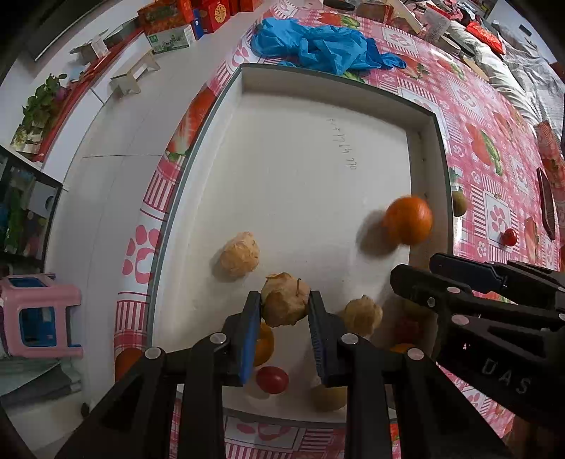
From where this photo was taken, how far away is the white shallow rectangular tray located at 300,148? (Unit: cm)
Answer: 18.1 centimetres or so.
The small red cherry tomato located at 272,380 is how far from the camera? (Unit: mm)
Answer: It's about 131 millimetres away.
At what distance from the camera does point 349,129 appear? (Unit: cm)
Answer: Somewhere near 18.7 centimetres.
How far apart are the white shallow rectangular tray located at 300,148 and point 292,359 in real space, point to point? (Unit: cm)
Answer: Somewhere around 17.5 centimetres.
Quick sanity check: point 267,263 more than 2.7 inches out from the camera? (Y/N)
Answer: Y
